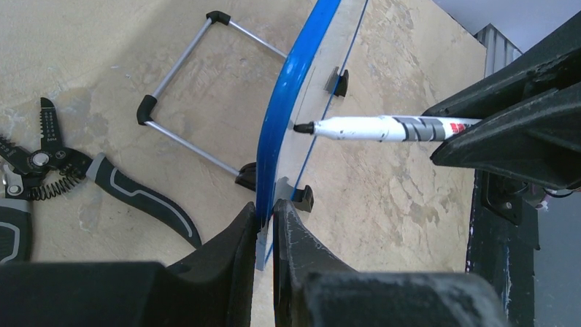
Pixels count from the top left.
How far off is the marker from the hand's fingertips? 6.6 cm
